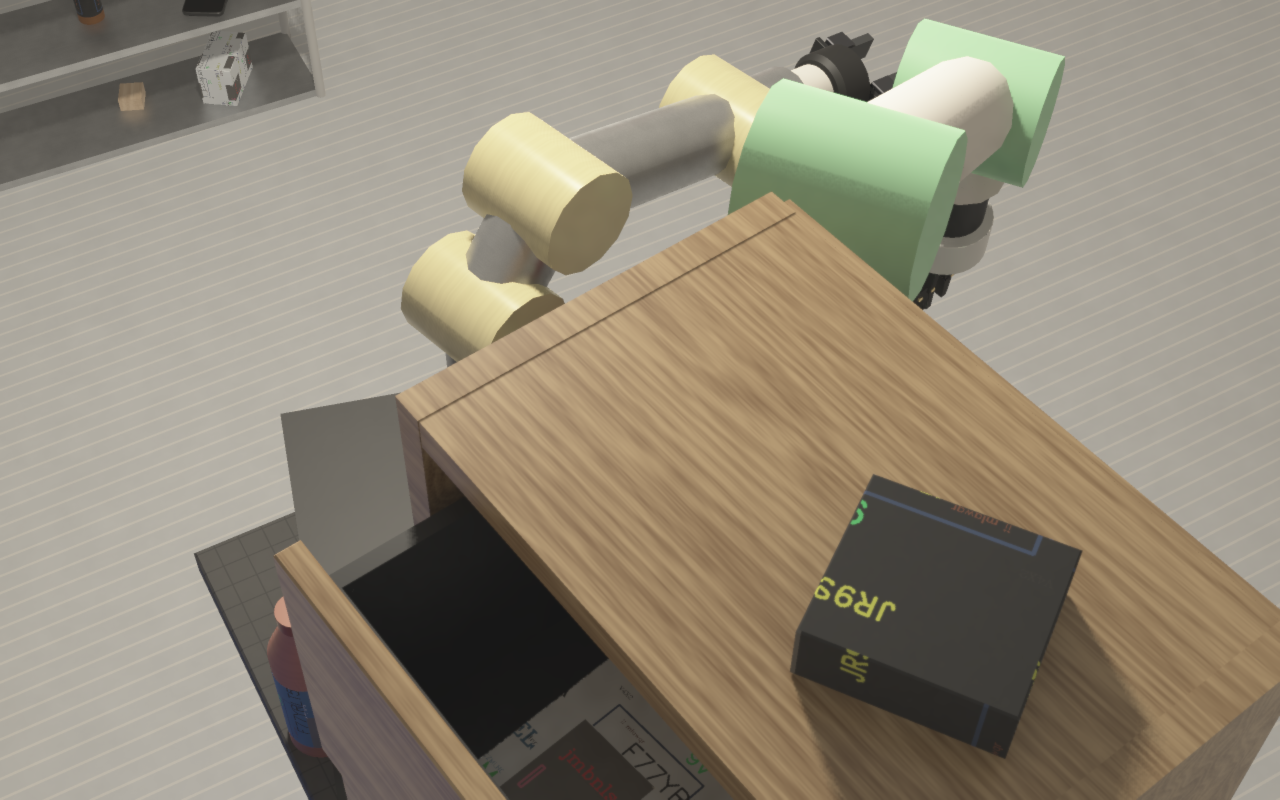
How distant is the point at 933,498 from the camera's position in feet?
2.004

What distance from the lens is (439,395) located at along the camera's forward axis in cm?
67.3

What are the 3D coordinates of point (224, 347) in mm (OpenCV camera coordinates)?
(-657, -83, 2737)

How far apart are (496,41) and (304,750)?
213.1 centimetres

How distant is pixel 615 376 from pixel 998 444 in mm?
150

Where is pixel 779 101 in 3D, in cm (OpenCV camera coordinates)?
(7.5, -16.0, 92.6)

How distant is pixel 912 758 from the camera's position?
575mm

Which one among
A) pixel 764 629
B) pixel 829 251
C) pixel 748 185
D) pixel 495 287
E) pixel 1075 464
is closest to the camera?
pixel 764 629

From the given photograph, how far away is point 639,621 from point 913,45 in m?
0.724

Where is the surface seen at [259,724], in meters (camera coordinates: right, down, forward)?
(-0.506, 0.432, 2.303)

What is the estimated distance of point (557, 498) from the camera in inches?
25.29

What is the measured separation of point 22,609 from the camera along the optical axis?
7.923 ft

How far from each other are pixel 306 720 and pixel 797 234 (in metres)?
0.710

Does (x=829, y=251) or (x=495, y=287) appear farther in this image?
(x=495, y=287)

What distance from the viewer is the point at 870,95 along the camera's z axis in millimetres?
1635

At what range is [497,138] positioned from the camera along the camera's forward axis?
136.1 cm

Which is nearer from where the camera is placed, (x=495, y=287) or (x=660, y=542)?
(x=660, y=542)

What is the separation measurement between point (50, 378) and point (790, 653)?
2.307 metres

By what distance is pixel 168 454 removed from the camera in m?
2.596

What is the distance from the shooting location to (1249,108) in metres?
3.144

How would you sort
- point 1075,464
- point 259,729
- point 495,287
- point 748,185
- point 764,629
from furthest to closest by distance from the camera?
1. point 259,729
2. point 495,287
3. point 748,185
4. point 1075,464
5. point 764,629

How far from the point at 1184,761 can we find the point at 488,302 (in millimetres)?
861
